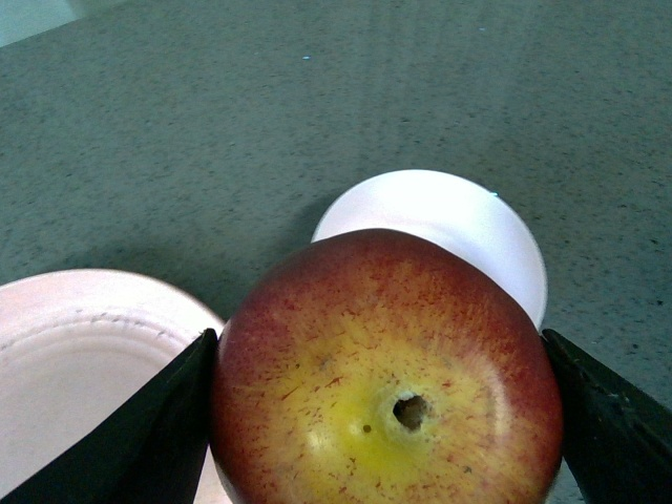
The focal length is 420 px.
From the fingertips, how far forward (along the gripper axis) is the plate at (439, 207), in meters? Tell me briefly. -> 0.151 m in the pointing direction.
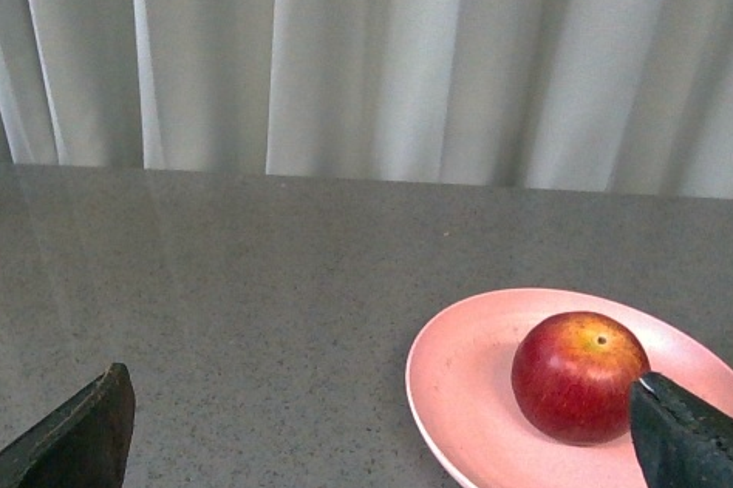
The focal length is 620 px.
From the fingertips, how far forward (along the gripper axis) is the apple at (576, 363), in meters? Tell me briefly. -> 0.202 m in the pointing direction.
